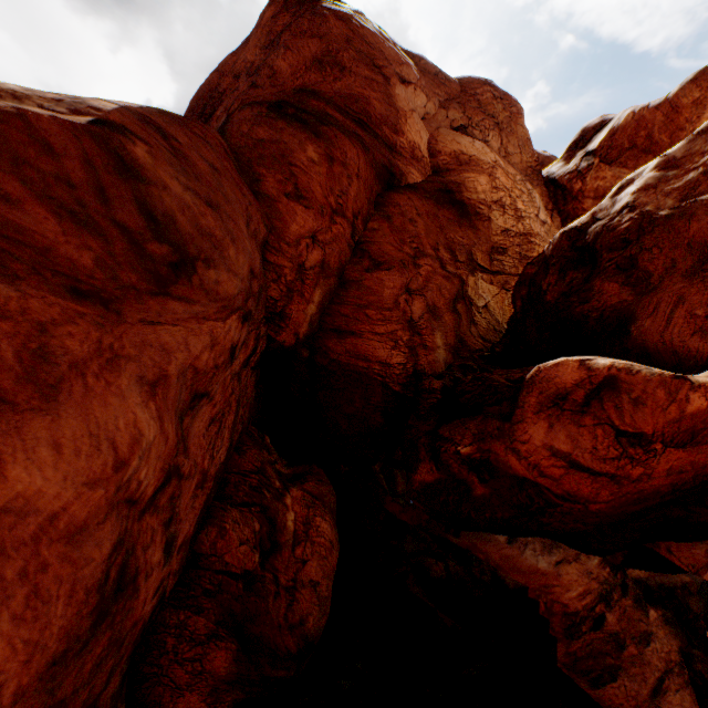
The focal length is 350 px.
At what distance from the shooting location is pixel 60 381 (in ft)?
21.8

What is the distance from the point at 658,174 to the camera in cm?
970

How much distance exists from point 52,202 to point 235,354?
5.55m

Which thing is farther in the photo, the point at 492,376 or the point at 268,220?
the point at 268,220

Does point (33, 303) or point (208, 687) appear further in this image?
point (208, 687)

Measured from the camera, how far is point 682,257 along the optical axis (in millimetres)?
8438

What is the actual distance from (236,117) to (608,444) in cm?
1760

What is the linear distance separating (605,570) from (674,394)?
29.7 ft

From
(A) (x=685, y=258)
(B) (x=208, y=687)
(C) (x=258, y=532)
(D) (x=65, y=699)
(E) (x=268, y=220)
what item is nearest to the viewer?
(D) (x=65, y=699)

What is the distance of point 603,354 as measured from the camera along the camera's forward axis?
10156 mm

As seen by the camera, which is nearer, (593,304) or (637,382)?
(637,382)

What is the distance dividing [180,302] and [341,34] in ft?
58.6

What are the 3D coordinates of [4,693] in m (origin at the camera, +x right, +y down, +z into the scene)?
(-5.38, 5.22, 5.45)

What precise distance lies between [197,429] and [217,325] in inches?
121

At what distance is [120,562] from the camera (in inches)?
292

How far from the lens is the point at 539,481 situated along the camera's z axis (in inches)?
350

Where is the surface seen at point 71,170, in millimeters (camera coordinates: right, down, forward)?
(-6144, -3980, 7695)

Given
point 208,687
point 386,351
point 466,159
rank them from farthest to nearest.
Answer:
point 466,159 > point 386,351 > point 208,687

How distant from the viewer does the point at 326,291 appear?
625 inches

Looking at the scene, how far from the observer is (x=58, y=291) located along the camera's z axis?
281 inches

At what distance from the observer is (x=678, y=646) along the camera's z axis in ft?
36.1

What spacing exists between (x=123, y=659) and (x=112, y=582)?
10.2 feet

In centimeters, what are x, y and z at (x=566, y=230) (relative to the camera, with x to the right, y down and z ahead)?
(715, -414, 1189)
